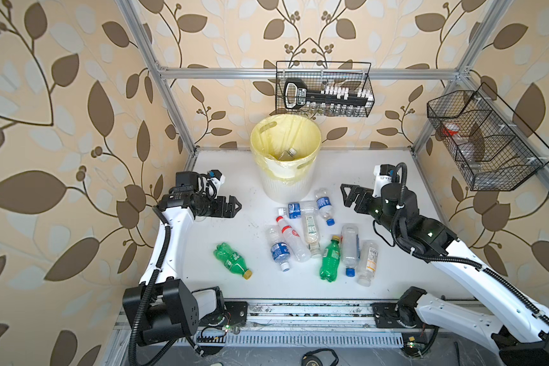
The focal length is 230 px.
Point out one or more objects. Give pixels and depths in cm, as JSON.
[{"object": "green soda bottle yellow cap", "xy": [232, 259], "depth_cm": 80.9}, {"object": "small bottle blue cap", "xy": [324, 200], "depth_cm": 96.5}, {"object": "green soda bottle upright-lying", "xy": [330, 270], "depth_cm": 83.0}, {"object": "clear bottle blue cap", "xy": [350, 237], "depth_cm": 89.4}, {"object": "clear bottle red cap", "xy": [296, 246], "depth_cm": 85.7}, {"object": "white bin yellow bag", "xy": [285, 148], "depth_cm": 106.5}]
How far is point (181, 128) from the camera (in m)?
1.14
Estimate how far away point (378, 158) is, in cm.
120.5
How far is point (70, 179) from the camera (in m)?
0.60
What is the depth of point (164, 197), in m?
0.56
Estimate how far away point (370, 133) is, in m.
1.18
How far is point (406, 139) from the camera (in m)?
1.21
